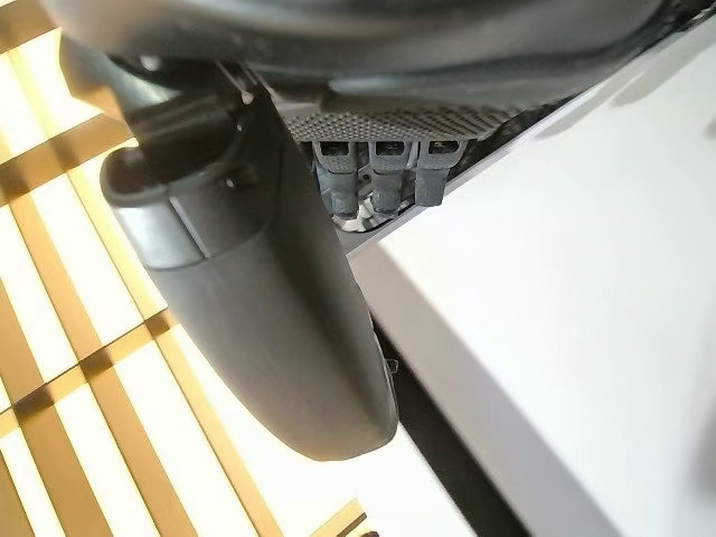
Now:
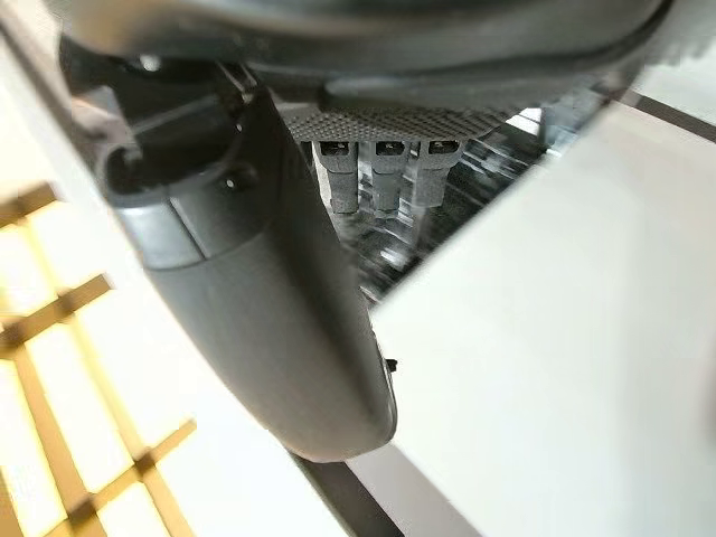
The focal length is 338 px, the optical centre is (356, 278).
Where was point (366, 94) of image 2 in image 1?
on the gripper
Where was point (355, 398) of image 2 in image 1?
on the gripper
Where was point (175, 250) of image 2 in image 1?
on the gripper
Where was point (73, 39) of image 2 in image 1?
on the gripper
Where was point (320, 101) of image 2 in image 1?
on the gripper
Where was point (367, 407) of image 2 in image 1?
on the gripper
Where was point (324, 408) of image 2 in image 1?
on the gripper
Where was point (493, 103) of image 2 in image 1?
on the gripper
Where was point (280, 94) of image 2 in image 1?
on the gripper
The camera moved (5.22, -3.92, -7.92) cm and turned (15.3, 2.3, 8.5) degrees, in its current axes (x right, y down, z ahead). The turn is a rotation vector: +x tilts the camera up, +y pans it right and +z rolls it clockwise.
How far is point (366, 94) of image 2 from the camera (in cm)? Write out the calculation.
Match in image 1: it moves with the camera, so can't triangulate
Depth by eye ≈ 6.1 cm
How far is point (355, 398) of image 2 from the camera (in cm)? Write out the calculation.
Match in image 1: it moves with the camera, so can't triangulate
Depth by eye ≈ 8.4 cm
